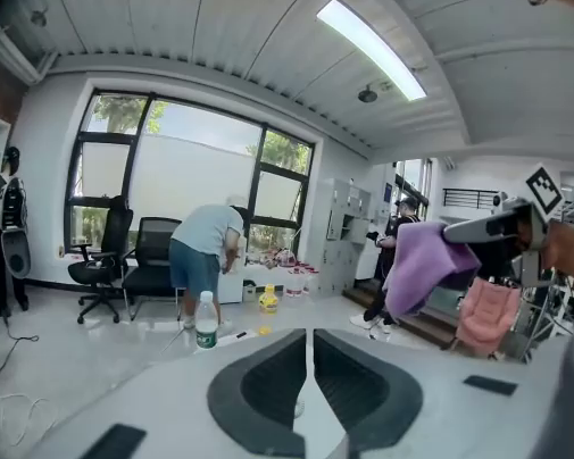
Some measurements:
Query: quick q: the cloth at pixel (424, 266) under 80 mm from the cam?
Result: no
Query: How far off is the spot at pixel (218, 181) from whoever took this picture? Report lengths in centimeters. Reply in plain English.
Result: From where the picture was taken, the spot at pixel (218, 181) is about 241.7 cm away.
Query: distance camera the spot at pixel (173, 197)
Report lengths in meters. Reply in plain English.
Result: In camera coordinates, the spot at pixel (173, 197) has a depth of 2.153 m.
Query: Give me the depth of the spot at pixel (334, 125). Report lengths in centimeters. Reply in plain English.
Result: The spot at pixel (334, 125) sits 269.5 cm from the camera.
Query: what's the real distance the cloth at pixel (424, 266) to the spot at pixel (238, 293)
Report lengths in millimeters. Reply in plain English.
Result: Measured in 3D, the distance from the cloth at pixel (424, 266) to the spot at pixel (238, 293) is 2160 mm.
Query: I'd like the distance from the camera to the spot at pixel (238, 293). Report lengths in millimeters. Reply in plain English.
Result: The estimated depth of the spot at pixel (238, 293) from the camera is 2040 mm.
